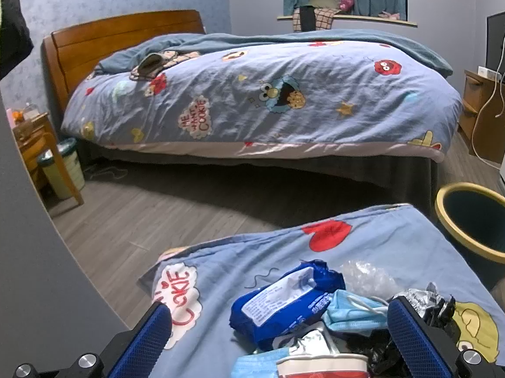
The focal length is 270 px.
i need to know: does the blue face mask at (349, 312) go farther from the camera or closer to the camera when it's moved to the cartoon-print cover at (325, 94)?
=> farther
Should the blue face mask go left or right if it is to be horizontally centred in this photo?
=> left
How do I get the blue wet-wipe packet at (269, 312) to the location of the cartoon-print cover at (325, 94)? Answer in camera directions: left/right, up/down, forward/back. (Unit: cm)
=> 13.6 right, 46.6 up, 37.7 forward
